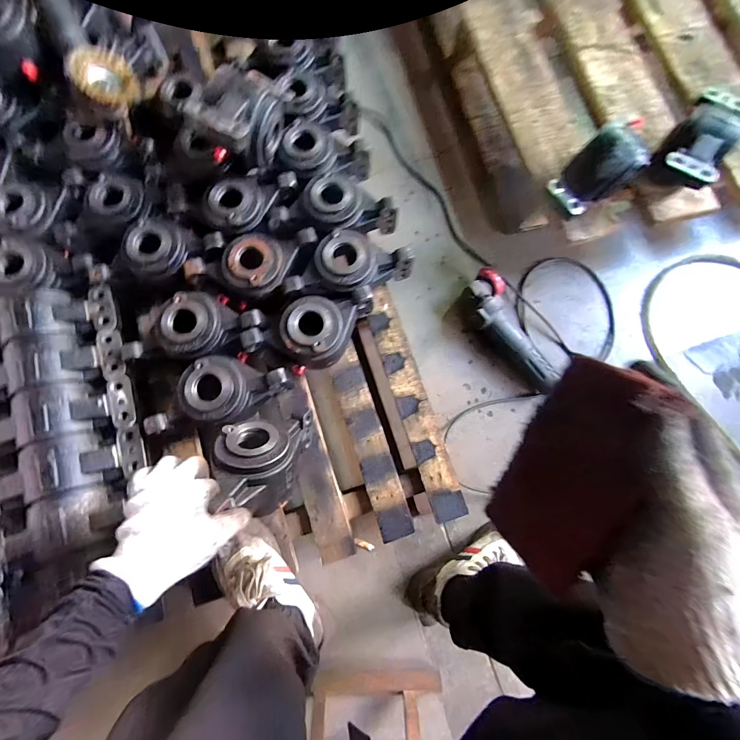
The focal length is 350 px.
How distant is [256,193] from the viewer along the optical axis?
61.2 cm

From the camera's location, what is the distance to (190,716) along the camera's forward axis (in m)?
0.227

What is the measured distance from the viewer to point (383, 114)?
0.851 m

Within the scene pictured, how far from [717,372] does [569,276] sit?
32.8 centimetres

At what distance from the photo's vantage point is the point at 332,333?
0.562m

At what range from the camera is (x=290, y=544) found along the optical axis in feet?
1.927

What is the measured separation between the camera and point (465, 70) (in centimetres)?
81.1

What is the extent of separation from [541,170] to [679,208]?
0.921ft

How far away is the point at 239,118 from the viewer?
1.707 feet

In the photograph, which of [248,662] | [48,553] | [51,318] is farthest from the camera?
[51,318]

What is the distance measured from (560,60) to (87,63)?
910 mm

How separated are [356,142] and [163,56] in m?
0.500

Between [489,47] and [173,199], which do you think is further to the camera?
[489,47]

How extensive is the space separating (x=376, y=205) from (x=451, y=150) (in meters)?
0.369

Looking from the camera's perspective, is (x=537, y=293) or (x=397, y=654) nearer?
(x=397, y=654)

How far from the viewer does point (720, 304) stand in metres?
0.713

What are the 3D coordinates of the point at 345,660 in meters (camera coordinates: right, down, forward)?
(-0.044, 0.519, 0.631)

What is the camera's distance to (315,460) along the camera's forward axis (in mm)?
611

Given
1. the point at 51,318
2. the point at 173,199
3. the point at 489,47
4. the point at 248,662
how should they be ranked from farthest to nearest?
1. the point at 489,47
2. the point at 173,199
3. the point at 51,318
4. the point at 248,662

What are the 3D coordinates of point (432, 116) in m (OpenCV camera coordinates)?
(0.150, -0.607, 0.846)

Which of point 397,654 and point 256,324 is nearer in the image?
point 256,324

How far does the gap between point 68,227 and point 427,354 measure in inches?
27.10

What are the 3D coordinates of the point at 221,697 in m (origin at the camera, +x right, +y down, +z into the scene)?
(-0.105, 0.232, 0.250)
